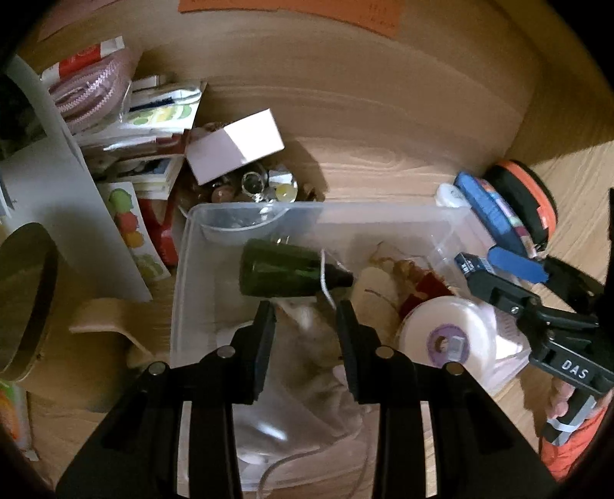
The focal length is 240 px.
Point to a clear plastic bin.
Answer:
[180,269]

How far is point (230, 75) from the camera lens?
0.534 feet

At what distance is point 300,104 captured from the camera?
204mm

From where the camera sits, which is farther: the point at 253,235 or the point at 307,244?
the point at 307,244

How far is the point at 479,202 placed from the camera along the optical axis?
0.284 metres

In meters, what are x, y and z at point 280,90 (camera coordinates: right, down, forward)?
(-0.025, -0.151, 0.187)

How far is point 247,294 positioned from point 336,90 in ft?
0.684

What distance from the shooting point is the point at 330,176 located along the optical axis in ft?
0.927

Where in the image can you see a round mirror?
[23, 296]

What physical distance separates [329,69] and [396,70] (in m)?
0.077

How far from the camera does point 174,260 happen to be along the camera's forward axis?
17.5 centimetres

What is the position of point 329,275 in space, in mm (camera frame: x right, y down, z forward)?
(17, 20, 176)

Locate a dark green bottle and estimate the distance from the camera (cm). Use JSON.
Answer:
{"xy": [280, 273], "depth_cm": 15.7}

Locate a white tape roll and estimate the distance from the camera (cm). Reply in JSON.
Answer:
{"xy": [445, 338], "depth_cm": 11.3}

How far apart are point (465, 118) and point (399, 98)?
126mm

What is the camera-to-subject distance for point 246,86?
0.579 ft

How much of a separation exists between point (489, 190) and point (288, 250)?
0.330 m

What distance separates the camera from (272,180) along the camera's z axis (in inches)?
7.88

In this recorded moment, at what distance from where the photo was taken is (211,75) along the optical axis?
15.7 centimetres

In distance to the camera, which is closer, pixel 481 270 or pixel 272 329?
pixel 272 329

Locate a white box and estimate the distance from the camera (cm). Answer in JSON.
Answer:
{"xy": [234, 146], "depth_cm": 15.4}

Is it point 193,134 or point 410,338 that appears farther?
point 193,134
